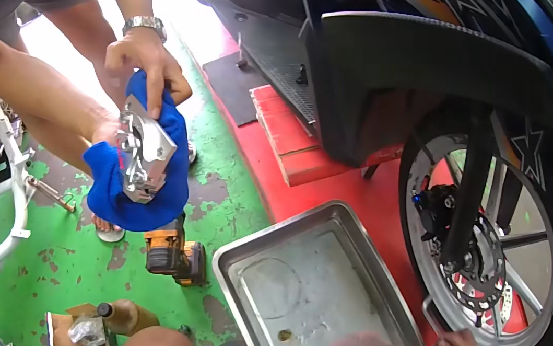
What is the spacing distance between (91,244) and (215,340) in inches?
19.67

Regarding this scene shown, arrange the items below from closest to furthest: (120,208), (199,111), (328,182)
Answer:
(120,208), (328,182), (199,111)

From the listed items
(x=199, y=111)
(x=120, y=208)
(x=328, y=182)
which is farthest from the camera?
(x=199, y=111)

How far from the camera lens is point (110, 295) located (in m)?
0.788

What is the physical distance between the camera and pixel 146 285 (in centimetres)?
80.9

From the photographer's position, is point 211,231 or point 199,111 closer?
point 211,231

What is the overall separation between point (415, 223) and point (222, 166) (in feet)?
2.040

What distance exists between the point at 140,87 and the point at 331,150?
1.137 feet

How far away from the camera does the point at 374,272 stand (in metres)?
0.680

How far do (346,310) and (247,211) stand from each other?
426 mm

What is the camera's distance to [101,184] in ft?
1.075

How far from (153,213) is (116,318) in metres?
0.379

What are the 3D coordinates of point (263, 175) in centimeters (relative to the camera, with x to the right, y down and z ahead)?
(-3.5, 0.6, 83.1)

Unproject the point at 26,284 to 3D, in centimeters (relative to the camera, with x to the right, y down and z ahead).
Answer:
(-83.2, 35.9, 78.7)

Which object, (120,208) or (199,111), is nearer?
(120,208)

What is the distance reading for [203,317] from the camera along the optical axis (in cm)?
76.7

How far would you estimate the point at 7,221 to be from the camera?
94.7 centimetres

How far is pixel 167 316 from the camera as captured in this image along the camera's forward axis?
766 millimetres

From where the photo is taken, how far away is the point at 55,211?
3.043 feet

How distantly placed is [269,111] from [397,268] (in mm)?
454

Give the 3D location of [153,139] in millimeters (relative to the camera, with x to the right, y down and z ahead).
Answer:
(-132, -39, 332)

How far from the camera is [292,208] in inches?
31.03
